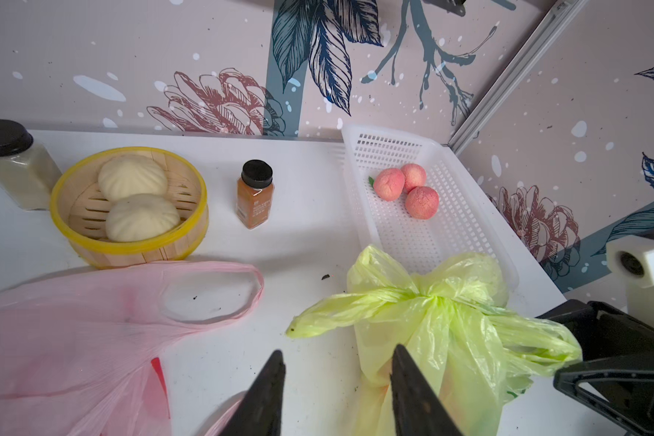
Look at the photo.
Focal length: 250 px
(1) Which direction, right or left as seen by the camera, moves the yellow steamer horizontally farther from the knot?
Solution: left
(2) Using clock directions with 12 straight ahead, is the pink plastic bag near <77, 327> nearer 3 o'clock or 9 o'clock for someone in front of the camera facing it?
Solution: 3 o'clock
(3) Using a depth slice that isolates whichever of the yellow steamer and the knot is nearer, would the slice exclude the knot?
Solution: no
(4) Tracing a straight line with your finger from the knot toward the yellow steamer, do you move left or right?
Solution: left
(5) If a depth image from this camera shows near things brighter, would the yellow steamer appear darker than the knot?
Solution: yes
